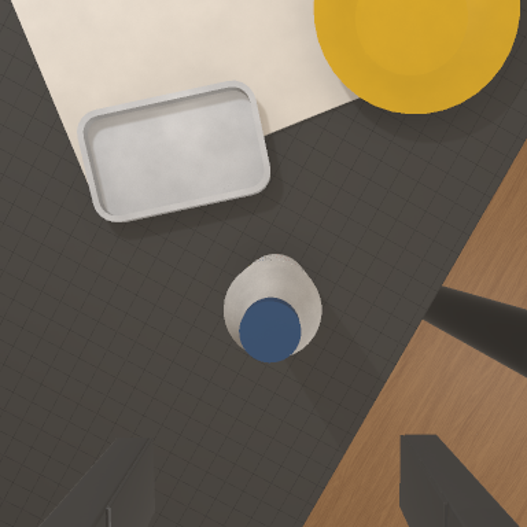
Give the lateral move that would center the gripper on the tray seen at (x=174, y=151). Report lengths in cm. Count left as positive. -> +9.5
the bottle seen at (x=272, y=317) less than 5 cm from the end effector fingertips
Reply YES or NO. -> NO.
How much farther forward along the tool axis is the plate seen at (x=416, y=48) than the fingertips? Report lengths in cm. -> 26.7
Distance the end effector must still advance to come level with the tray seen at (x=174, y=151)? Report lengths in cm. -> 27.0
